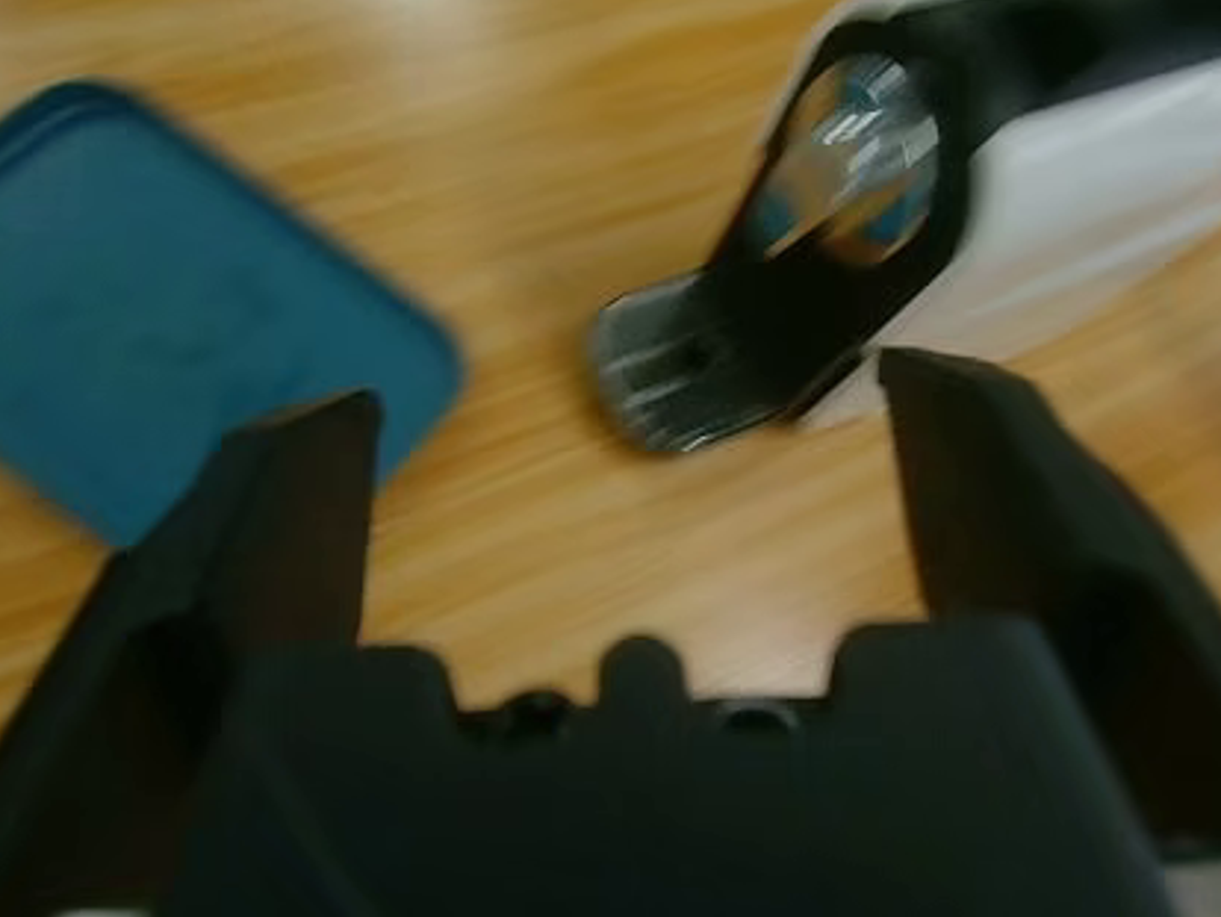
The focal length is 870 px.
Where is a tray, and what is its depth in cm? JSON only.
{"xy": [131, 302], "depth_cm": 39.3}
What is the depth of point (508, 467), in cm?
41.1
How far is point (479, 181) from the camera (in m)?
0.454
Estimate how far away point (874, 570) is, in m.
0.435
